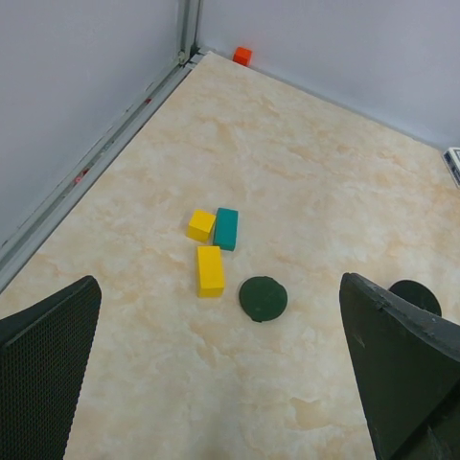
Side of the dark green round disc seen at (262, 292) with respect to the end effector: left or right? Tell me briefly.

right

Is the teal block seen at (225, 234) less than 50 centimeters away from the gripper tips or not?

yes

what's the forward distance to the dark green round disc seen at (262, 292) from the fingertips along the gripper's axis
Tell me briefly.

Around 15.8 centimeters forward.

